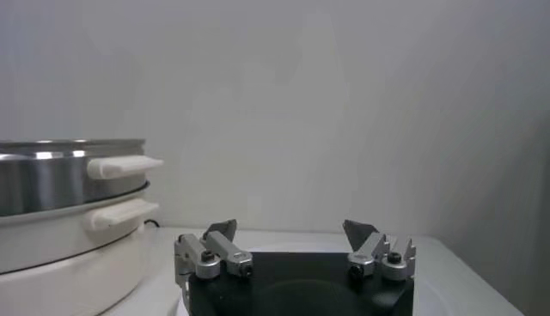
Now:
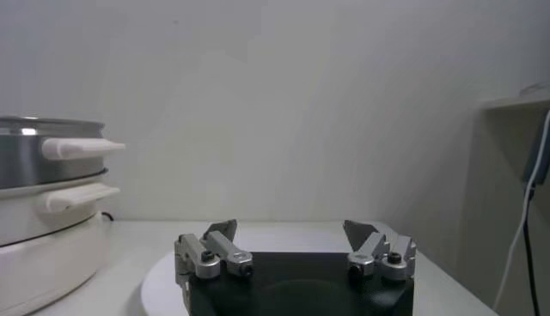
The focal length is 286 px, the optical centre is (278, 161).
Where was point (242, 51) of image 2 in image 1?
[281, 60]
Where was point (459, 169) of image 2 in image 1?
[527, 181]
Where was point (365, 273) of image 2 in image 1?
on the gripper
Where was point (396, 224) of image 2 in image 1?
[448, 241]
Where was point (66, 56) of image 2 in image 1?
[118, 72]
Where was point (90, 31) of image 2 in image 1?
[138, 48]
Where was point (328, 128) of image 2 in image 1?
[372, 136]
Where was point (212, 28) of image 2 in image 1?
[251, 38]
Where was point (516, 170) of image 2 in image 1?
out of view
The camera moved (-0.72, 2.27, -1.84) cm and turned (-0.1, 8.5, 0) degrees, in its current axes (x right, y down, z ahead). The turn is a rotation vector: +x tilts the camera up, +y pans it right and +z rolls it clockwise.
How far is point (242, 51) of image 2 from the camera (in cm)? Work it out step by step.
Match in image 1: (281, 60)
Lens distortion: small
Corrected for the turn = (281, 60) rotated by (0.1, -8.5, 0) degrees = (238, 58)
Shift in y = 58 - 51 = 7 px, too small to triangulate
Depth by eye ≈ 66.1 cm
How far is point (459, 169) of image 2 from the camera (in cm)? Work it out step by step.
Match in image 1: (527, 181)
Lens distortion: small
Corrected for the turn = (527, 181) rotated by (0.1, -8.5, 0) degrees = (460, 178)
Shift in y = 178 - 169 = 9 px, too small to triangulate
Depth by eye ≈ 72.2 cm
